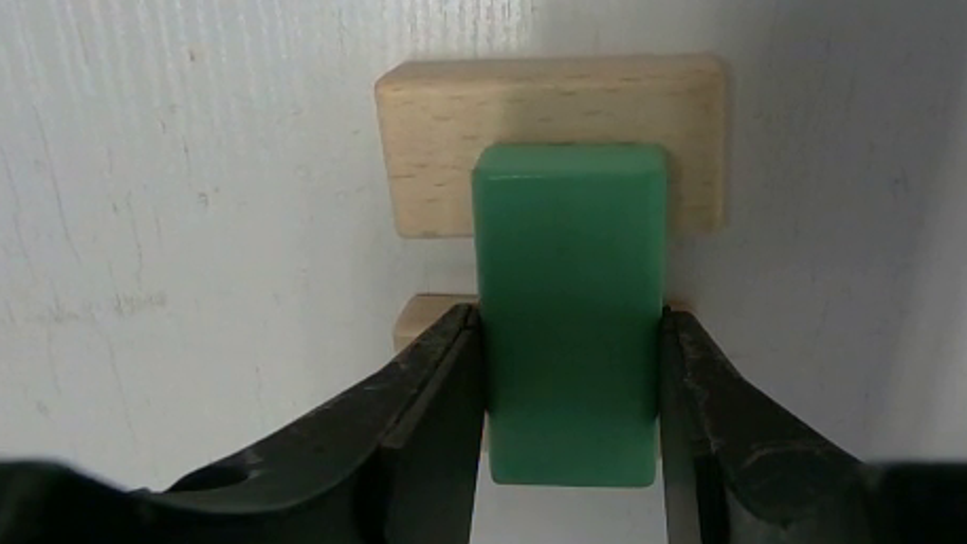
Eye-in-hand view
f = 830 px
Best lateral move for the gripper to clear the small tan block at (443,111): right.
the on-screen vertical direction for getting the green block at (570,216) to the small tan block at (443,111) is up
